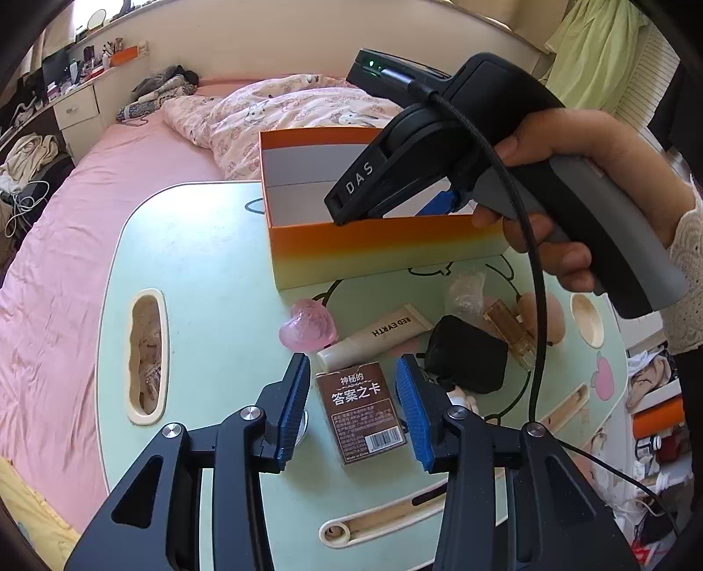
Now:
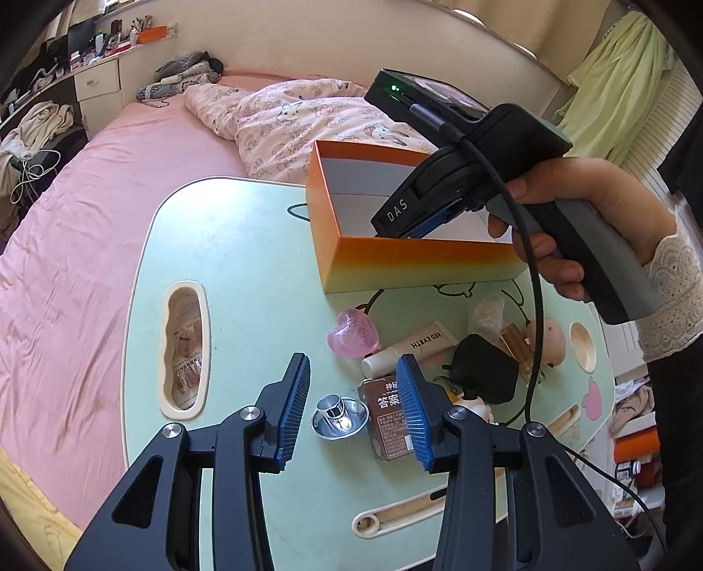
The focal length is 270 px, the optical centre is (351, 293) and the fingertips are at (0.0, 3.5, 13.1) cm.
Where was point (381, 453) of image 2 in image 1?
[339, 456]
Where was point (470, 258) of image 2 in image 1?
[444, 235]
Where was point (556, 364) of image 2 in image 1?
[556, 342]
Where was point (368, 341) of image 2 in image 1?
[323, 333]
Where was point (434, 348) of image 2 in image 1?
[401, 335]
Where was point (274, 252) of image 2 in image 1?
[229, 250]
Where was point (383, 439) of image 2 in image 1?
[339, 439]
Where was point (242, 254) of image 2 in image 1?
[199, 256]
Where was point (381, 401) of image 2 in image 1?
[335, 397]
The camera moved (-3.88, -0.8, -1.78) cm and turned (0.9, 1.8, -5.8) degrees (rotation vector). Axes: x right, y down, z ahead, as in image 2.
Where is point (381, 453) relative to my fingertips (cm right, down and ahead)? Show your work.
Match in image 1: (339, 456)
Lens distortion: too large to triangulate
Depth ≈ 15.1 cm
Right of the camera ≈ 1.9 cm
Down from the camera ≈ 10.3 cm
From the fingertips = (right, down, depth) - fingertips = (1.9, 10.3, 15.1) - (0.0, 3.5, 13.1) = (1.9, 6.8, 2.0) cm
Between the fingers? no
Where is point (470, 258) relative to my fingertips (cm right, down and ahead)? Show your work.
Match in image 1: (444, 235)
Lens distortion: too large to triangulate
Depth ≈ 21.5 cm
Right of the camera ≈ 10.3 cm
Down from the camera ≈ -3.0 cm
From the fingertips = (right, down, depth) - fingertips = (10.3, -3.0, 21.5) - (0.0, 3.5, 13.1) = (10.3, -6.5, 8.4) cm
Between the fingers? no
